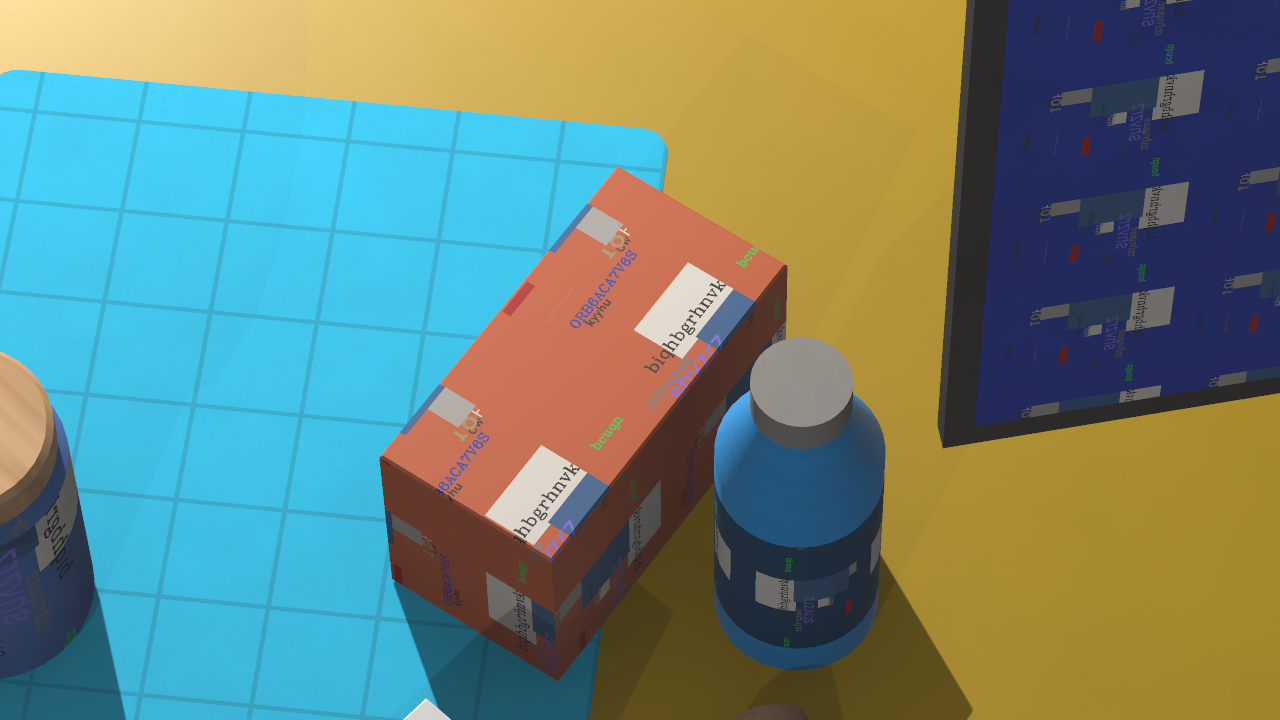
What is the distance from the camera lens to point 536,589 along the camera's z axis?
169.3 centimetres

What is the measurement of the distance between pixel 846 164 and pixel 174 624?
0.883ft

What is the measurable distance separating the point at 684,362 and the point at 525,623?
0.308ft

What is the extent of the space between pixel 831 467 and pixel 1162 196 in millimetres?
149

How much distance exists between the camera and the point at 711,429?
1.74 metres

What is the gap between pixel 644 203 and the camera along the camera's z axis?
1.73m

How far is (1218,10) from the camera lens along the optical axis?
1.48 metres

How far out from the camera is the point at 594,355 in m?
1.71

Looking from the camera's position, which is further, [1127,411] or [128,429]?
[128,429]

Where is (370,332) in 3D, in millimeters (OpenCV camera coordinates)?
(-86, -9, 1802)

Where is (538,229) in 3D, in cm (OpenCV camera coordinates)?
(-3.3, -4.2, 182.1)

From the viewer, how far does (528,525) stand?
1.68m

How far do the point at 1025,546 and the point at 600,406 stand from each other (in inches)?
6.04

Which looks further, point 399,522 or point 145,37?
point 145,37

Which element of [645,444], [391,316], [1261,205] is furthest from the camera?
[391,316]

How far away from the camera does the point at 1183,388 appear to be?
165.4 cm

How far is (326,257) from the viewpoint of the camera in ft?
5.96
